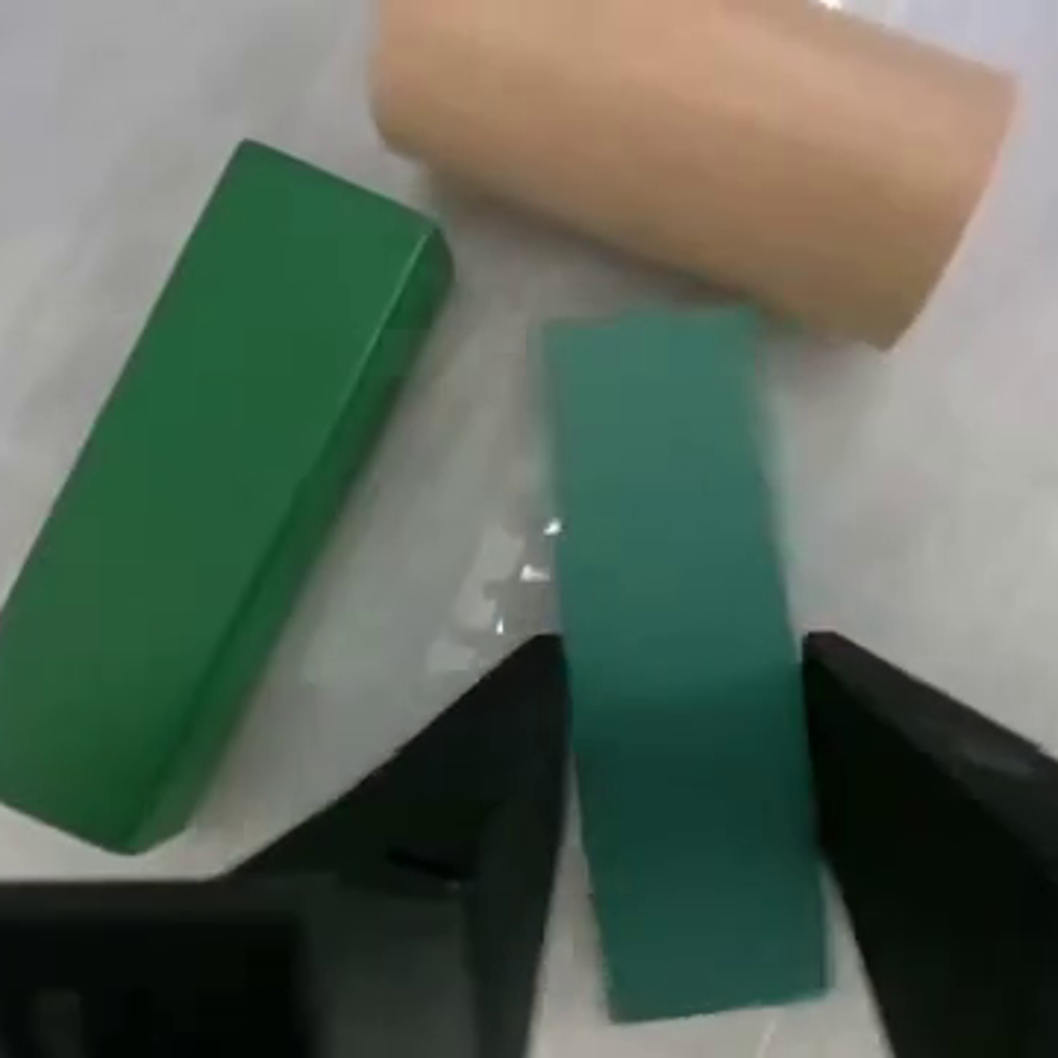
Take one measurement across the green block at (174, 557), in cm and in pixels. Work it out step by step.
Real size: about 7.1 cm
Edge pixels: (42, 822), (358, 189)
Size in the image = sqrt((358 - 42)^2 + (822 - 189)^2) = 707 px
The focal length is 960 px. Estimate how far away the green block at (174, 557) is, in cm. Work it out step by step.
Distance = focal length * real size / size in the image = 960 * 7.1 / 707 = 9.6 cm
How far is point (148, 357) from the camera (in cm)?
9.6
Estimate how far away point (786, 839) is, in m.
0.094
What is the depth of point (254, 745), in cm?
10.8
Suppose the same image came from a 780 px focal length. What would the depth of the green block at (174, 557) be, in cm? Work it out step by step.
Distance = focal length * real size / size in the image = 780 * 7.1 / 707 = 7.8 cm
